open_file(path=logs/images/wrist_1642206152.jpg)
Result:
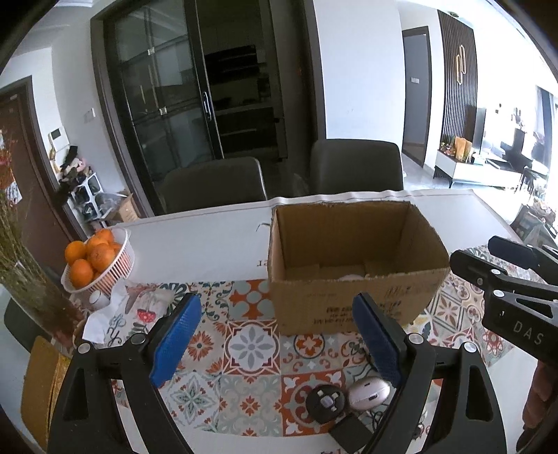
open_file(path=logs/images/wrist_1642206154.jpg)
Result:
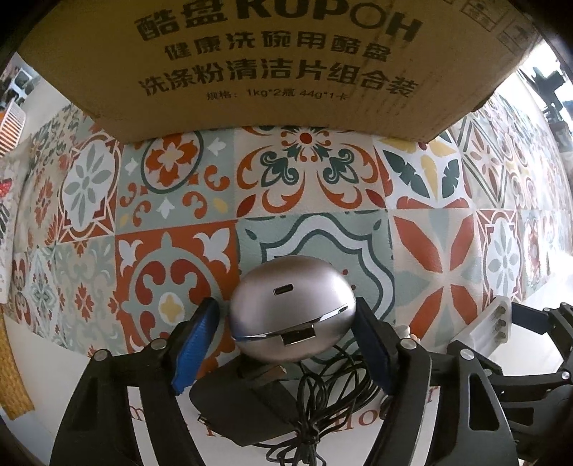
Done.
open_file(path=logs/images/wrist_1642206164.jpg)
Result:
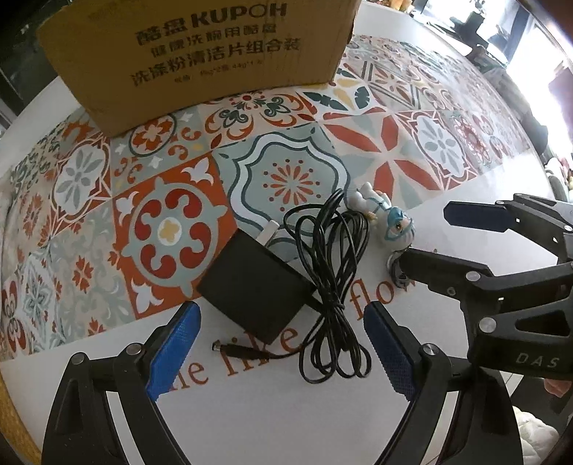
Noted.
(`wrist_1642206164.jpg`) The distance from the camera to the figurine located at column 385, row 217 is 13.3 centimetres.
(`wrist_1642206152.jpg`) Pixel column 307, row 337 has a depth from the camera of 31.1 centimetres.
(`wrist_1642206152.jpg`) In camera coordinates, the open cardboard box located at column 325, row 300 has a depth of 23.5 centimetres.
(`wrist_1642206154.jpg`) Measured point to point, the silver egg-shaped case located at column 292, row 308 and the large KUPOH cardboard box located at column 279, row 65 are 10.5 centimetres apart.
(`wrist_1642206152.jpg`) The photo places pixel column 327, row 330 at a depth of 29.9 centimetres.
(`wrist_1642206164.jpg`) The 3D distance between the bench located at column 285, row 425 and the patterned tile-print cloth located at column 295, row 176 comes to 17.6 centimetres.
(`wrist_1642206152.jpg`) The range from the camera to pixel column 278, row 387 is 25.4 centimetres.
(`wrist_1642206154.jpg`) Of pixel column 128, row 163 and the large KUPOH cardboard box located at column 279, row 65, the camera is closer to the large KUPOH cardboard box located at column 279, row 65.
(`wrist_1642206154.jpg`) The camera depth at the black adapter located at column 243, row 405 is 8.7 centimetres.
